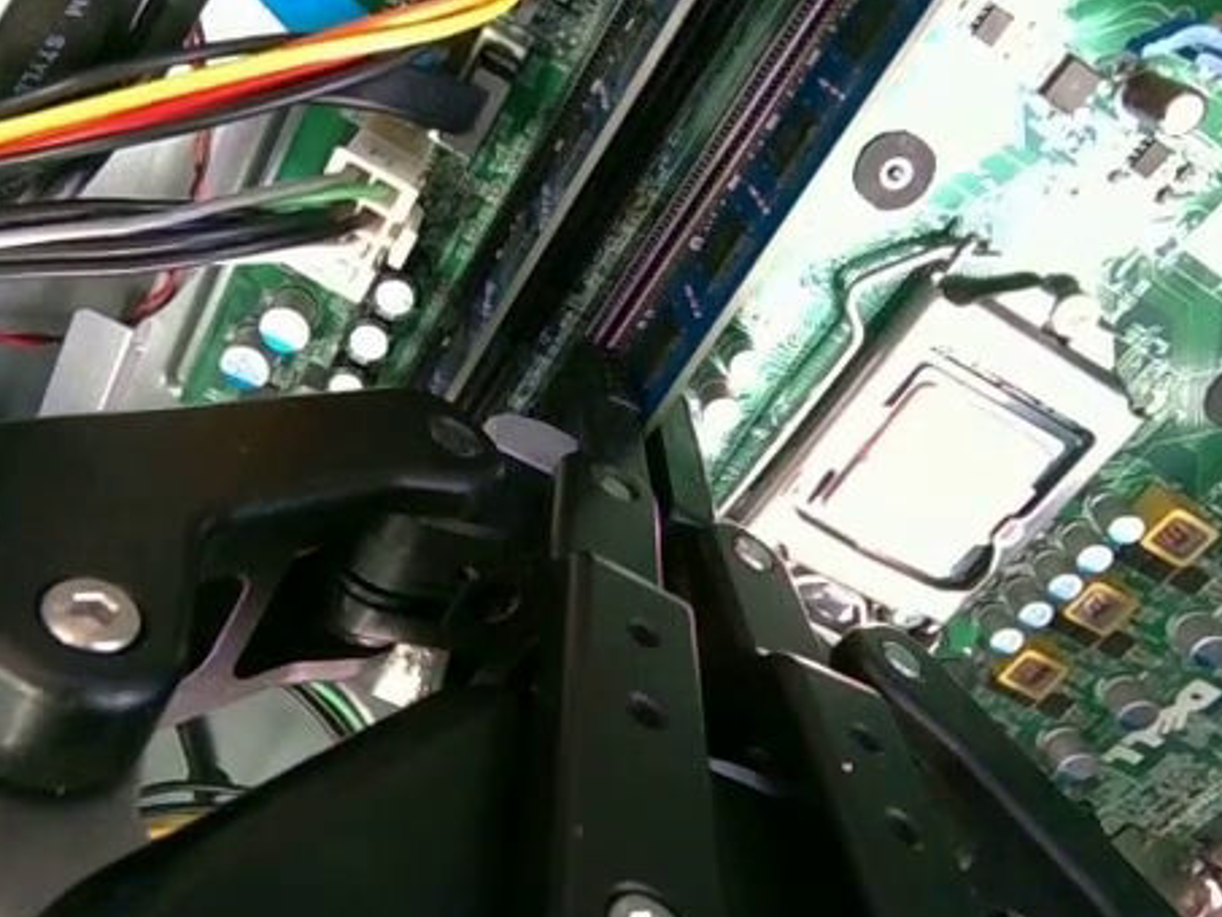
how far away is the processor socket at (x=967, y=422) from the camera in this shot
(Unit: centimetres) ~17.5 cm.
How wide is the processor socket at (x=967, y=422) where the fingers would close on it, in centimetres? ~5.4 cm.
